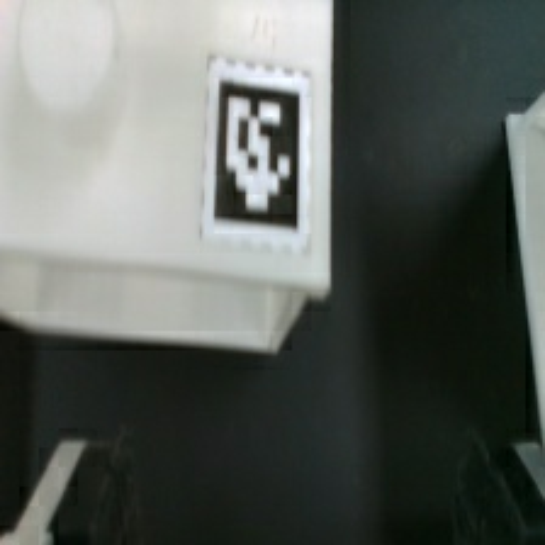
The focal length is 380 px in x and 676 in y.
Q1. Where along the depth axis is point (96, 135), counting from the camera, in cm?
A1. 7 centimeters

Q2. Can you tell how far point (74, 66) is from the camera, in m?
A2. 0.07 meters

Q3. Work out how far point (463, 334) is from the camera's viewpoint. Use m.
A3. 0.18 meters

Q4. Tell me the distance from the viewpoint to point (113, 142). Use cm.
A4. 8 centimeters

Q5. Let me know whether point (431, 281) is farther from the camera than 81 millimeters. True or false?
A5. true

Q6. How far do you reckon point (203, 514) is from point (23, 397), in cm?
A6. 8 centimeters

